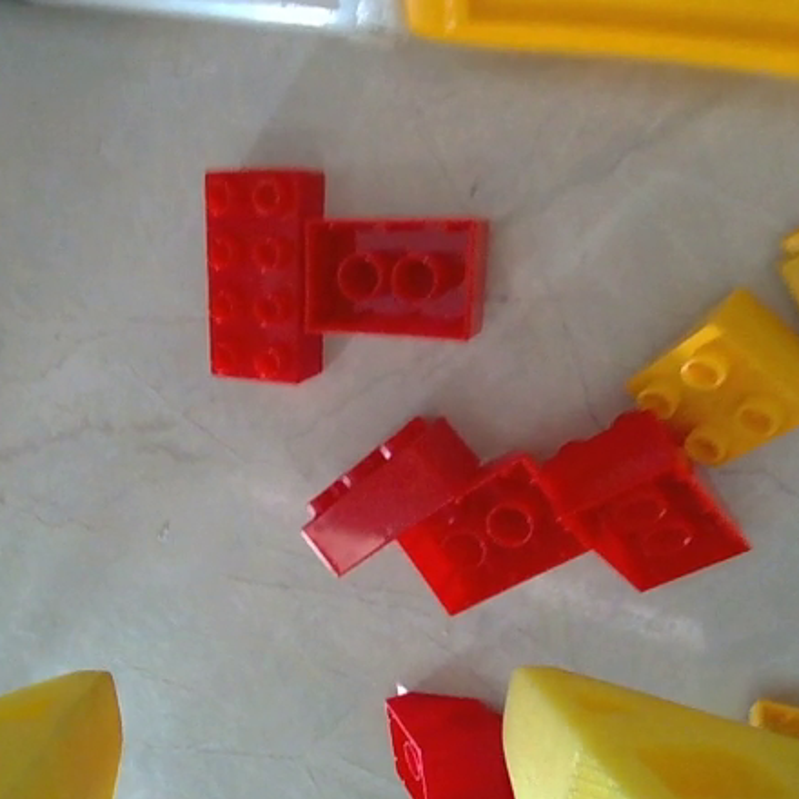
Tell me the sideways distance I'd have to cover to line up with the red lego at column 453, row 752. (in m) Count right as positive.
0.048
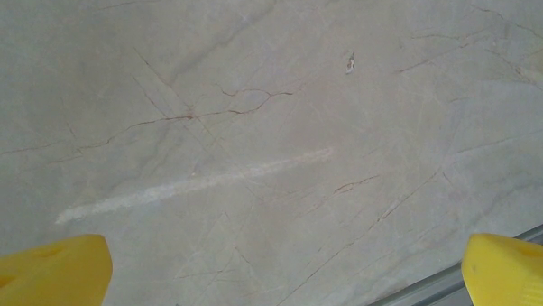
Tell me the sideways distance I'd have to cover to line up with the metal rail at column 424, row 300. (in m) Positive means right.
0.107
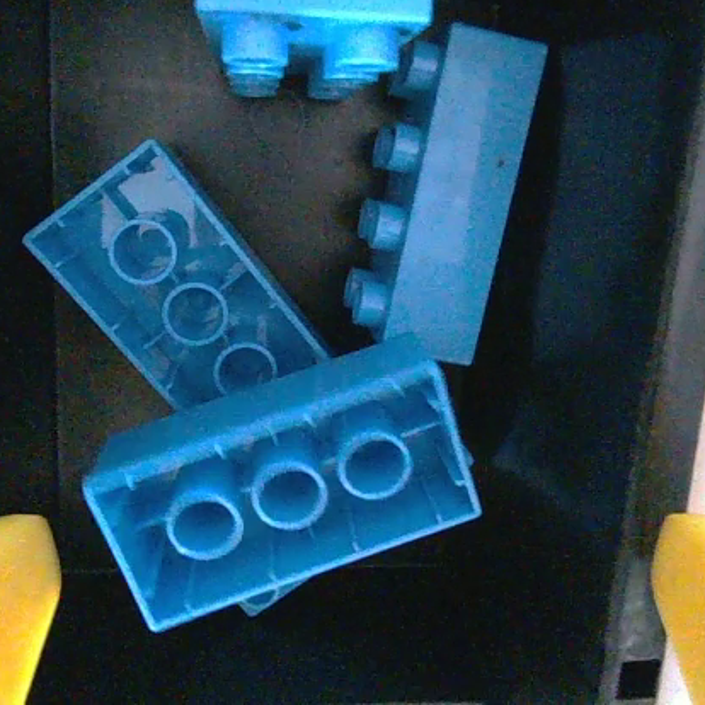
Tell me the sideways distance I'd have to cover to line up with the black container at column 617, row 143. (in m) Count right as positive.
0.041
